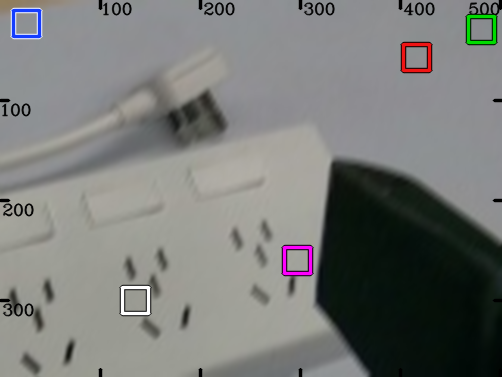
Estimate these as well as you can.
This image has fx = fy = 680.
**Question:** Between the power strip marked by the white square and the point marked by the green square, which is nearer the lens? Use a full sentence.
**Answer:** Between the point marked by the green square and the power strip marked by the white square, the one closer to the camera is the power strip marked by the white square.

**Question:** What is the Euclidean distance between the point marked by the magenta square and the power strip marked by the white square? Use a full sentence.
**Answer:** The point marked by the magenta square and the power strip marked by the white square sit about 66mm from each other.

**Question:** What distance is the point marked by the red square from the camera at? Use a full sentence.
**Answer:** The camera is separated from the point marked by the red square by 371mm.

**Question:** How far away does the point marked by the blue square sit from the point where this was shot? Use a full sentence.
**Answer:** The camera sees the point marked by the blue square at a depth of 312mm.

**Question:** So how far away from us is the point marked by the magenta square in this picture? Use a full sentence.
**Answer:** The point marked by the magenta square is at a depth of 267mm.

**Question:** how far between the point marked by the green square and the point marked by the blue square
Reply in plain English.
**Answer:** Straight-line distance, the point marked by the green square to the point marked by the blue square: 241mm.

